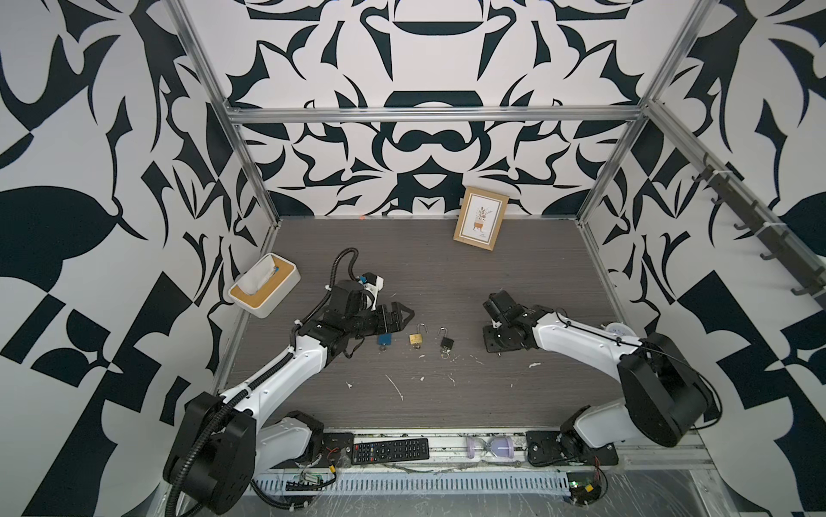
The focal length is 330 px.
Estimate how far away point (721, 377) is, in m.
0.711
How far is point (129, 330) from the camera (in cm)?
63.8
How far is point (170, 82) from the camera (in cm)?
75.7
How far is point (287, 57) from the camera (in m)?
0.853
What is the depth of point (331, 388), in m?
0.852
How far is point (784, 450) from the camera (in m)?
0.606
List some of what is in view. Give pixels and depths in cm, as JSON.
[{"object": "brass padlock", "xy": [416, 339], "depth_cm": 92.7}, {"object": "white tissue box wooden lid", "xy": [256, 292], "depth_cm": 97.4}, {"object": "black remote control", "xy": [377, 452], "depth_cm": 73.8}, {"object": "wooden picture frame", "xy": [482, 216], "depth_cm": 111.6}, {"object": "small wired circuit board", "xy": [312, 482], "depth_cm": 71.1}, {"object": "purple hourglass timer", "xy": [503, 446], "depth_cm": 73.4}]
